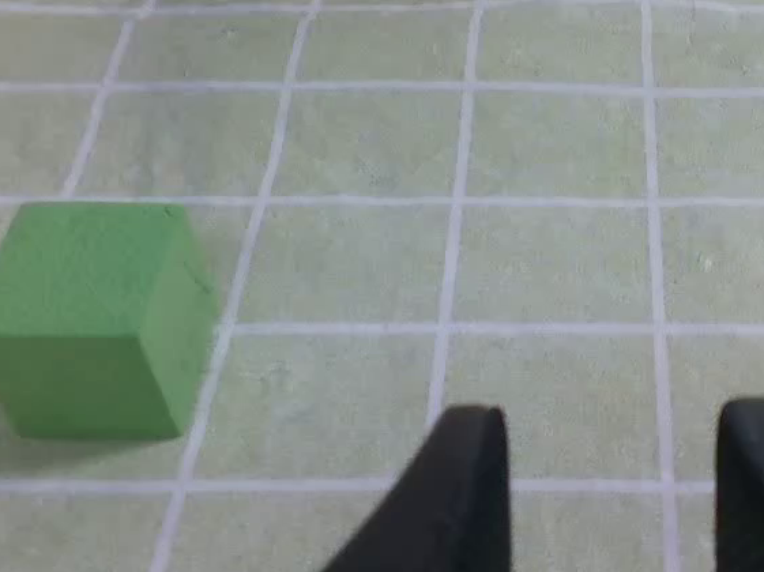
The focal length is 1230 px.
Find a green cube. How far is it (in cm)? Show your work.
Position in the image: (93, 311)
Opposite edges: (89, 203), (89, 437)
Span in the image = 437 - 203 = 234 px
True span ≈ 4.8 cm
Depth = focal length * true span / span in the image = 1230 * 4.8 / 234 = 25.2 cm
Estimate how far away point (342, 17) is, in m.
0.36
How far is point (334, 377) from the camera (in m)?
0.27
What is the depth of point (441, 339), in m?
0.27
